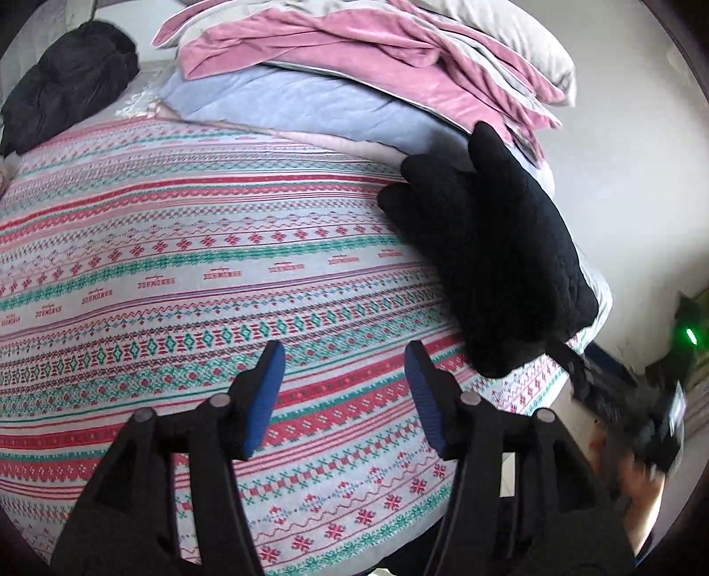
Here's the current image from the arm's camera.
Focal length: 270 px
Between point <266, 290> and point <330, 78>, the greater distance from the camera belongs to point <330, 78>.
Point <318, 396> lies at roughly 21.1 centimetres from the camera.
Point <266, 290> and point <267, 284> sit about 0.8 centimetres from each other.
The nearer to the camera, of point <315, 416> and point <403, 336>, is point <315, 416>.
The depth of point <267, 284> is 26.4 centimetres.
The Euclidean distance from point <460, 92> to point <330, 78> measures 23.4 centimetres.
